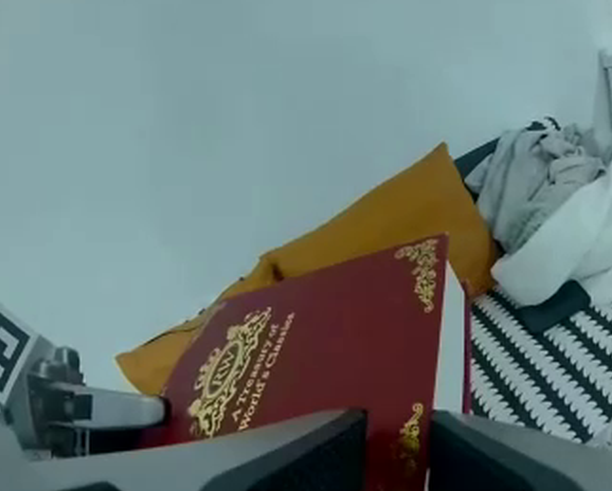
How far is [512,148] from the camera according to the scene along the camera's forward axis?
2.069 feet

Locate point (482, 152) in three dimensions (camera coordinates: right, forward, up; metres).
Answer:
(0.490, 0.705, 0.287)

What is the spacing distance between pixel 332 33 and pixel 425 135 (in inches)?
14.06

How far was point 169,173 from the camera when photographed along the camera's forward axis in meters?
0.722

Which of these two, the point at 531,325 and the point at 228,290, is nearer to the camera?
the point at 531,325

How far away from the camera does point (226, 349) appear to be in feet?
0.654

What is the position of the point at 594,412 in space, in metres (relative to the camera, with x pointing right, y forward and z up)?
(0.461, 0.264, -0.284)

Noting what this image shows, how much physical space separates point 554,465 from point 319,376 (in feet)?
0.352

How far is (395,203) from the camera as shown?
25.02 inches

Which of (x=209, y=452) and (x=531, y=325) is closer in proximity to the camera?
(x=209, y=452)

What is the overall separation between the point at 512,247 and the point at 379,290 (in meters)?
0.561

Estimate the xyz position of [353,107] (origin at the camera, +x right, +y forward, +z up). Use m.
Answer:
(0.103, 0.692, 0.351)

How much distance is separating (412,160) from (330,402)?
74.4 cm

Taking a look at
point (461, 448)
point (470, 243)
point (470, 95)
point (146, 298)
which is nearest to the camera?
point (461, 448)

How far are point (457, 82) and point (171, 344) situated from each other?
101.9 cm

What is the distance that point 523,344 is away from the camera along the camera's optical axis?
0.438 m

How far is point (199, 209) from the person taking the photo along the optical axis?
0.753 meters

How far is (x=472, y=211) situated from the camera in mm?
614

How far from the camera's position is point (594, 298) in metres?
0.373

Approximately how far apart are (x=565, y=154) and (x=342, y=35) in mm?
666

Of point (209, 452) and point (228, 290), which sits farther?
point (228, 290)

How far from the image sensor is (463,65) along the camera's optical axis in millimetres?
658

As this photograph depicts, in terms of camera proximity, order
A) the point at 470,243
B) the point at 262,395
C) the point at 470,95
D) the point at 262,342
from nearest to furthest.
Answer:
the point at 262,395 → the point at 262,342 → the point at 470,243 → the point at 470,95
